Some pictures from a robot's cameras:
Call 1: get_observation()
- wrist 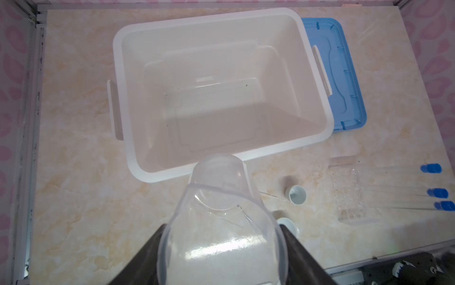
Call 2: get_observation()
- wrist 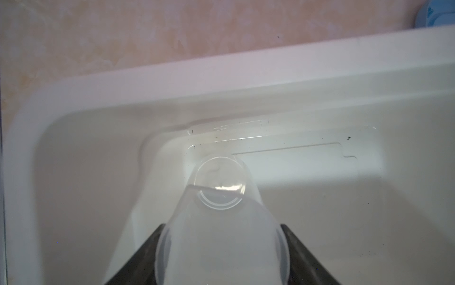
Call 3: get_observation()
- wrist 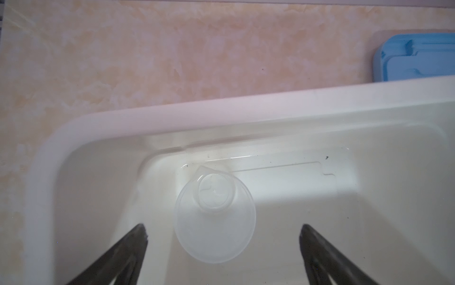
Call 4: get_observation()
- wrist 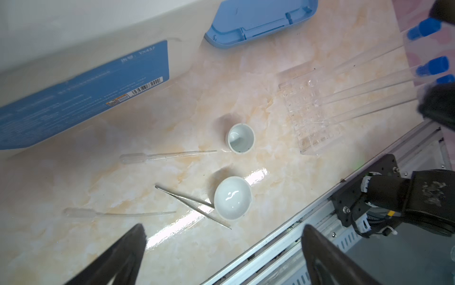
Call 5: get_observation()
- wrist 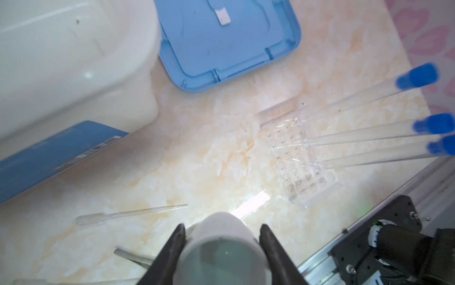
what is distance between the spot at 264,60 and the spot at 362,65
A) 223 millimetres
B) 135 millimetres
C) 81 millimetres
A
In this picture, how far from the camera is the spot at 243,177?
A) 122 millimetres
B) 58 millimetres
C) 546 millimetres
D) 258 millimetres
D
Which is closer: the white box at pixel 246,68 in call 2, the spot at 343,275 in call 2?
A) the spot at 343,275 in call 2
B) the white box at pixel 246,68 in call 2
B
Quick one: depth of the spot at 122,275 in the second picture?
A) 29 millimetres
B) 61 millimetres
B
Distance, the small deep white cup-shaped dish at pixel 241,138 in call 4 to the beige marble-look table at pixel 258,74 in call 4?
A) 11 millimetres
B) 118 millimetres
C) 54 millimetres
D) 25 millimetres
B
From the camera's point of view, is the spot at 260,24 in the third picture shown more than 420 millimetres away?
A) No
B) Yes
A
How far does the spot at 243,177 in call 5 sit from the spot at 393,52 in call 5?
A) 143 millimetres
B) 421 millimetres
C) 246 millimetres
B
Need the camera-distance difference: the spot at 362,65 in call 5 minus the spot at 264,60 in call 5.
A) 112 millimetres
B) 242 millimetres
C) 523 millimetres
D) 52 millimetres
D
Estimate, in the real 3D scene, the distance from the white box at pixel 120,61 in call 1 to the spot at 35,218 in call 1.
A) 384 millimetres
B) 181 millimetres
A
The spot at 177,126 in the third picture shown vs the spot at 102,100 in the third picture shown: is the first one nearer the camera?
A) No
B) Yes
B
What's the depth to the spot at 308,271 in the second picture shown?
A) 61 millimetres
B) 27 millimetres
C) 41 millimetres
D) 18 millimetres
A
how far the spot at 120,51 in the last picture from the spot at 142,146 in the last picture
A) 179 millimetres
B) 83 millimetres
A
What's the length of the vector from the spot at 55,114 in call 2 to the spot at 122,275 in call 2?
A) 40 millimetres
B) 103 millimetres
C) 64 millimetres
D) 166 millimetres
C
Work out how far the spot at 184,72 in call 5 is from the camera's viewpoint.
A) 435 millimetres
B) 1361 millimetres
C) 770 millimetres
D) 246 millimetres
D
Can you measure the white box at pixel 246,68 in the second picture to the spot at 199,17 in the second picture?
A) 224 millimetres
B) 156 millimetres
A
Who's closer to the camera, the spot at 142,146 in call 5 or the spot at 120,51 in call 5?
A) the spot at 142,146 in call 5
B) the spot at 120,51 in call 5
B
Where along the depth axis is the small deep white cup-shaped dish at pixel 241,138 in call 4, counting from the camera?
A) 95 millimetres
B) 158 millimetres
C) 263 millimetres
C
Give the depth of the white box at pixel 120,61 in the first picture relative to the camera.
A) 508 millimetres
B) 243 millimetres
B
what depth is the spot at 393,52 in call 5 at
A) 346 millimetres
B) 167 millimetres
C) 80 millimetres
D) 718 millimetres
A
